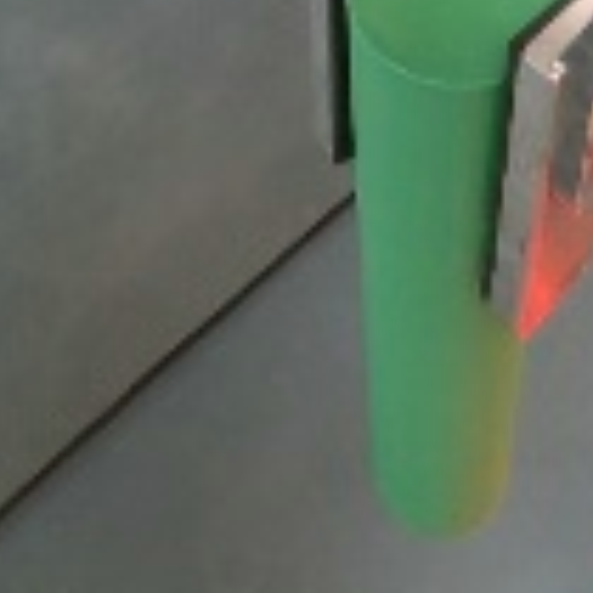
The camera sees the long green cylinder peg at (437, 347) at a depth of 14.9 cm.
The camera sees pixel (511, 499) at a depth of 41.7 cm.
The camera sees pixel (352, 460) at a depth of 43.1 cm.
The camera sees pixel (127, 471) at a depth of 43.3 cm.
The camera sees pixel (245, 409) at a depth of 44.9 cm.
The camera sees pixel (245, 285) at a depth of 47.8 cm.
